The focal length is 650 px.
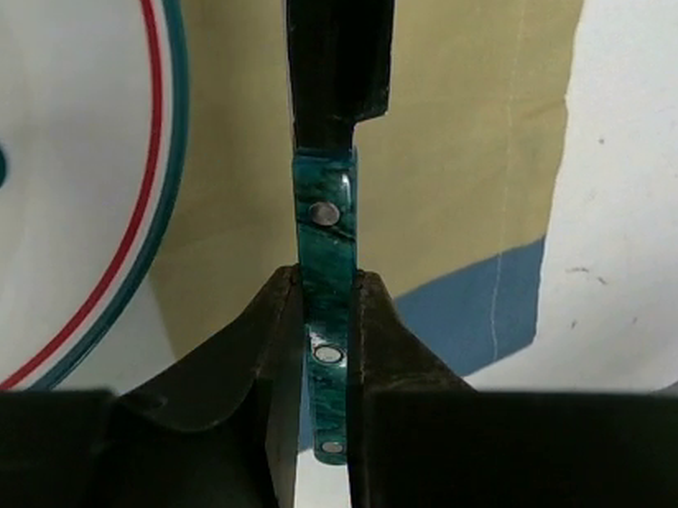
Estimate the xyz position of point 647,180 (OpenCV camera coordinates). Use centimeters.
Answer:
(13.6, -3.3, 28.0)

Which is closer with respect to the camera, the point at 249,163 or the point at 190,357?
the point at 190,357

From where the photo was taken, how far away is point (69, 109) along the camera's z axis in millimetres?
146

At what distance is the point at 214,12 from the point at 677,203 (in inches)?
9.59

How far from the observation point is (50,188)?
15.5 cm

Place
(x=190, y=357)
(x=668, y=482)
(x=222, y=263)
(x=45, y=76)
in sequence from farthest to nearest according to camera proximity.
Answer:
(x=222, y=263) → (x=45, y=76) → (x=190, y=357) → (x=668, y=482)

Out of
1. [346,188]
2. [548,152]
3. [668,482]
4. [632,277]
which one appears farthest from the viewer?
[632,277]

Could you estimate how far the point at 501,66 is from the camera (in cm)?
20.5

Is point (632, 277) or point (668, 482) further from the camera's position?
point (632, 277)

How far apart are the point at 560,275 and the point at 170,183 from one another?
0.644ft

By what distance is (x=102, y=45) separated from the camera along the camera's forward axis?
13.9cm

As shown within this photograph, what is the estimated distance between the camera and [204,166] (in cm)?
17.5

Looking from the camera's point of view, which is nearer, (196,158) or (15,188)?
(15,188)

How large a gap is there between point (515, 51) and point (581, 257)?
11.9cm

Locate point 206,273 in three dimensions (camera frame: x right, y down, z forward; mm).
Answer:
(-39, 6, 195)

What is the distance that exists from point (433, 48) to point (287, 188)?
6.0 cm

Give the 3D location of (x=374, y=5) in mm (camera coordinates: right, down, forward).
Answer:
(5, -38, 97)

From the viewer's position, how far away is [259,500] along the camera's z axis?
0.273 feet

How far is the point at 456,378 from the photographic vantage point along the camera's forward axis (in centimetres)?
8.4

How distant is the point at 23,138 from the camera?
14.7 centimetres

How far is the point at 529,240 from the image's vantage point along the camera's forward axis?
0.26 meters

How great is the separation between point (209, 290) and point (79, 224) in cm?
5.0

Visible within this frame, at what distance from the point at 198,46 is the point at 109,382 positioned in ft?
0.35
